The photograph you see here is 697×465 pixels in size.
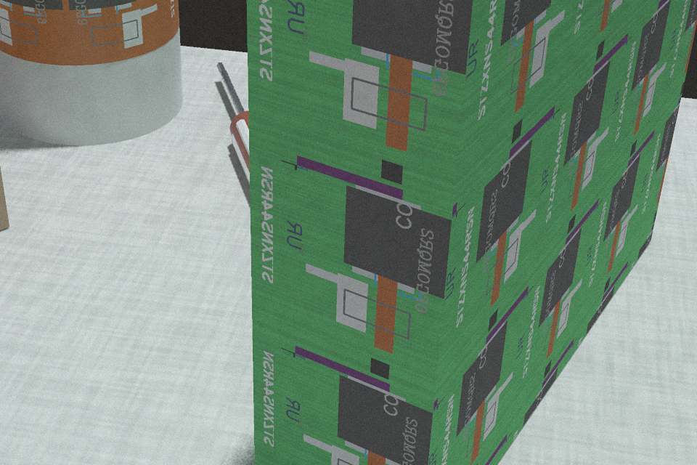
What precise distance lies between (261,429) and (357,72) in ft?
0.398

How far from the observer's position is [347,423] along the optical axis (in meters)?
0.305

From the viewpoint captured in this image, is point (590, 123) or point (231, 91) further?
point (231, 91)

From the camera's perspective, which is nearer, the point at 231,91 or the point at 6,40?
the point at 6,40

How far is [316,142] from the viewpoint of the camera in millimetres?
265

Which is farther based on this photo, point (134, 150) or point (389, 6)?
point (134, 150)

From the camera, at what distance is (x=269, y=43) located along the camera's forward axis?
258 mm

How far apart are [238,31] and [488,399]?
0.671 metres

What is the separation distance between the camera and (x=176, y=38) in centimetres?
53.5

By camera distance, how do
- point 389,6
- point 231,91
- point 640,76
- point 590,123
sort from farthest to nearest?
point 231,91 → point 640,76 → point 590,123 → point 389,6

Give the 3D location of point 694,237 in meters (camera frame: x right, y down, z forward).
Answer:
(0.144, 0.002, 0.475)

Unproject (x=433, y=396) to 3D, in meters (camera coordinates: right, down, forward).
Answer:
(0.021, 0.041, 0.283)

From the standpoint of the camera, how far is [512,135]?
274mm

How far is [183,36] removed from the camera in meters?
0.961

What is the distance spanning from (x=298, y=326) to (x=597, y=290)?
15.3cm

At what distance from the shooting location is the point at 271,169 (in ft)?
0.906

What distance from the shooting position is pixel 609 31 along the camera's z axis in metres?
0.320

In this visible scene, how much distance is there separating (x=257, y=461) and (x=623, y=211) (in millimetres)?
163

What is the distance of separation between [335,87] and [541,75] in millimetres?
56

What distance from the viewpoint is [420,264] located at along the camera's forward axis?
10.45 inches

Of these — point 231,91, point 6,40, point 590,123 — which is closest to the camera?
point 590,123

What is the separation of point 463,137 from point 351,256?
0.153 ft

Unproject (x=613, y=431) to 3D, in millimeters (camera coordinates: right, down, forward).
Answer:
(87, 65, 375)
